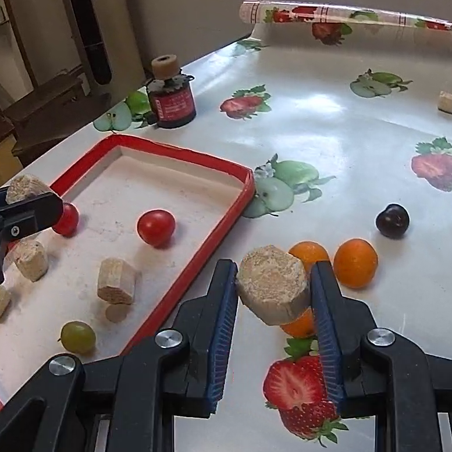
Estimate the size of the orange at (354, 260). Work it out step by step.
Physical size ≈ 3.5 cm
Endpoints: (346, 285), (363, 239)
Size in pixels = √((363 − 346)² + (285 − 239)²) = 49 px
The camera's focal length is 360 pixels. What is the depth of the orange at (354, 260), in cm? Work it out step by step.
Depth = focal length × physical size ÷ size in pixels = 360 × 3.5 ÷ 49 = 25.7 cm
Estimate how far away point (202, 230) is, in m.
0.32
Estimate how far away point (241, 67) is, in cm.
57.3
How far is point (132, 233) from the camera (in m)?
0.32
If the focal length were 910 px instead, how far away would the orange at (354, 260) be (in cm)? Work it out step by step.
Depth = focal length × physical size ÷ size in pixels = 910 × 3.5 ÷ 49 = 65.0 cm
